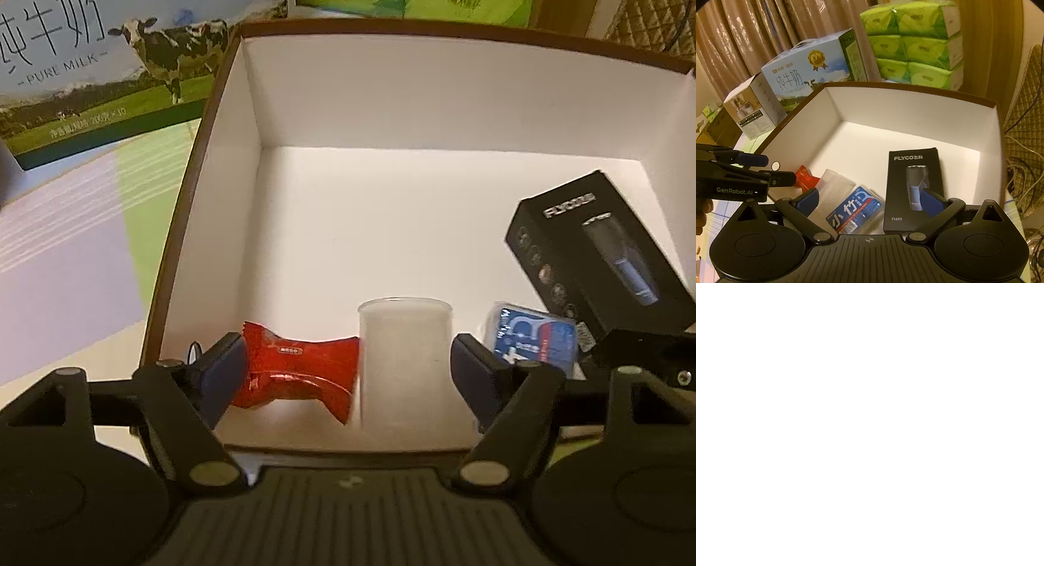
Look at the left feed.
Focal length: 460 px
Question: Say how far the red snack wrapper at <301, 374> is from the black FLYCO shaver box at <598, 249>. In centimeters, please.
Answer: Best guess: 19.0 cm.

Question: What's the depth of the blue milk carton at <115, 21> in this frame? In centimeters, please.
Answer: Looks like 26.4 cm.

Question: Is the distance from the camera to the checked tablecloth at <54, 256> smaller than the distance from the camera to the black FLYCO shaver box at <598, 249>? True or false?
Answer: False

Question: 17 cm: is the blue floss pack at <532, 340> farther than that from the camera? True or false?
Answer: True

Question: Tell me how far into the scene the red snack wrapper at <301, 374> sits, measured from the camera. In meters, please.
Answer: The depth is 0.240 m.

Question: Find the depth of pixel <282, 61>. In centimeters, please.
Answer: I'd say 27.7 cm.

